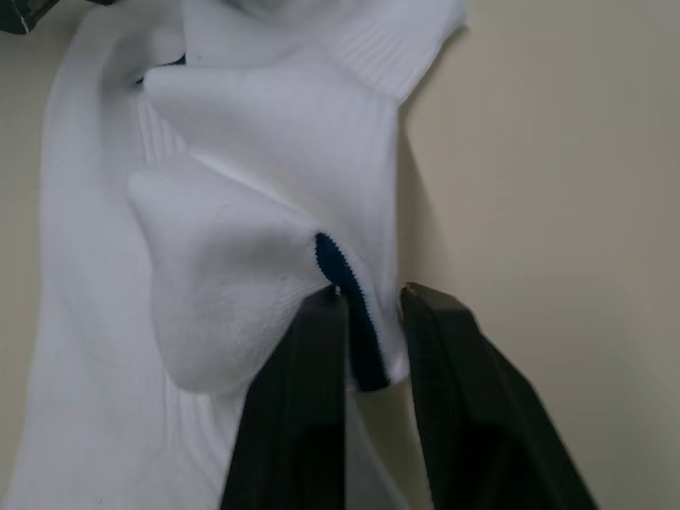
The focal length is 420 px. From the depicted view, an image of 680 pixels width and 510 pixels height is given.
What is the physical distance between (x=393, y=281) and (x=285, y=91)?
5.9 centimetres

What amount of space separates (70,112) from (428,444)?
163mm

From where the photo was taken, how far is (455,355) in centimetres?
6.8

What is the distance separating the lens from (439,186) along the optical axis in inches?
4.62

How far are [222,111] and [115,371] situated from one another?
7.6cm

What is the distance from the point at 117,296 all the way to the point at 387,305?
0.078 m

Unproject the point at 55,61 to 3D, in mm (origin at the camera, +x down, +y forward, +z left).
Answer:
(-81, 172, 119)

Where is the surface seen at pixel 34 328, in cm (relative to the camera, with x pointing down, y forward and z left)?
(2.2, 12.4, 9.2)

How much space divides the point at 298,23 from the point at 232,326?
4.71 inches

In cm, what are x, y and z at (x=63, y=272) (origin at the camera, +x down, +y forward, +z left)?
(0.6, 12.6, 8.5)

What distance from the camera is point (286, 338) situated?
0.074 metres

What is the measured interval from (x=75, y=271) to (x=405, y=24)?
0.137m

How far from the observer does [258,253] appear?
0.304 feet

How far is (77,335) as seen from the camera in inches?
4.61

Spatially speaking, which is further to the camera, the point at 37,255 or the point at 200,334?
the point at 37,255

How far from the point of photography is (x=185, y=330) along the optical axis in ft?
0.299

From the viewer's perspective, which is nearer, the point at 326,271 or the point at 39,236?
the point at 326,271

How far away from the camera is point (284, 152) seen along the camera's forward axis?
107 millimetres

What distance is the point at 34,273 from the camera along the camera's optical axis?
0.132m

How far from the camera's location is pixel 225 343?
91mm

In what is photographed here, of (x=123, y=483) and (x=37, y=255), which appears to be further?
(x=37, y=255)
